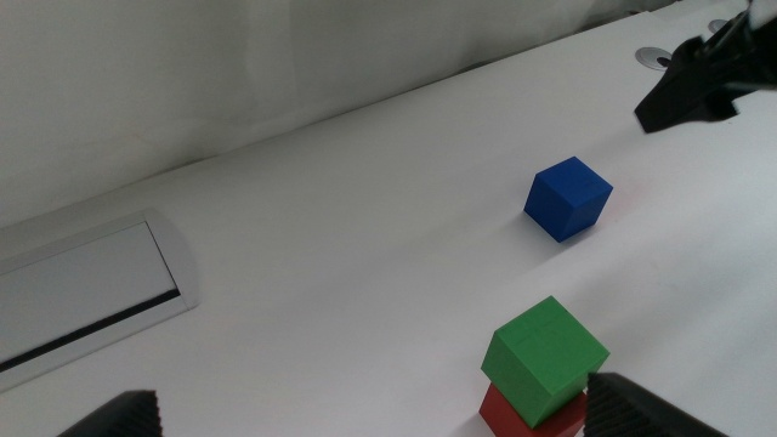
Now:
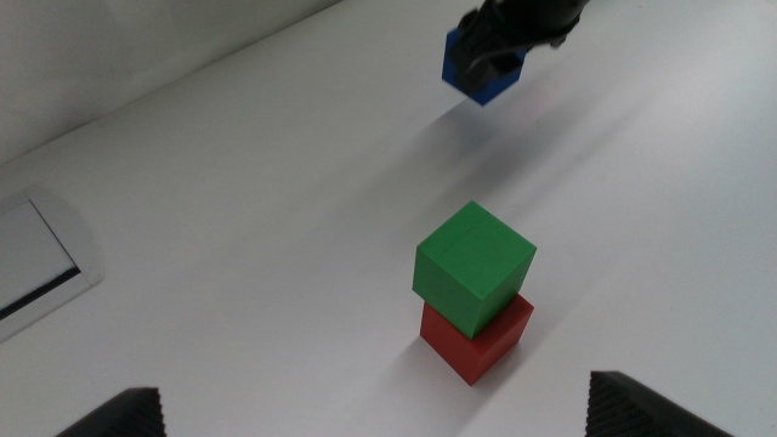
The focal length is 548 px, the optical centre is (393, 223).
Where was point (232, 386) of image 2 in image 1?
[297, 426]
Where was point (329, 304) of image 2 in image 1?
[396, 364]
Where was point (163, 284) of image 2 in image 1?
[249, 318]
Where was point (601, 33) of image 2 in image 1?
[691, 142]
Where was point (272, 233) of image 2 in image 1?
[352, 287]
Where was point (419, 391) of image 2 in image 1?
out of view
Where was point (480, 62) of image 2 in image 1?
moved
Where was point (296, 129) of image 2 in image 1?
[387, 192]
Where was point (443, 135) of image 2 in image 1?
[524, 218]
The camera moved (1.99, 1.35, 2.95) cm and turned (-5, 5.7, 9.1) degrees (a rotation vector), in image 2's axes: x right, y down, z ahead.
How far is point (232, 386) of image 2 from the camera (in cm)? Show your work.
Match in image 1: (297, 426)
Lens distortion: small
Corrected for the turn = (297, 426) rotated by (5, -5.7, -9.1) degrees = (273, 393)
Disparity in x = 273 - 232 = 41 px
Pixels from centre = 273 - 393 = -120 px
Depth = (focal length * move right - pixels from centre * move ahead) / disparity = (548 * 1.99 - (-120) * 2.95) / 41 = (1090.52 - (-354)) / 41 = 1444.52 / 41 = 35.2 cm
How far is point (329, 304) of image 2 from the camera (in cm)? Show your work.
Match in image 1: (396, 364)
Lens distortion: small
Corrected for the turn = (396, 364) rotated by (5, -5.7, -9.1) degrees = (360, 317)
Disparity in x = 360 - 329 = 31 px
Pixels from centre = 360 - 393 = -33 px
Depth = (focal length * move right - pixels from centre * move ahead) / disparity = (548 * 1.99 - (-33) * 2.95) / 31 = (1090.52 - (-97.35)) / 31 = 1187.87 / 31 = 38.3 cm
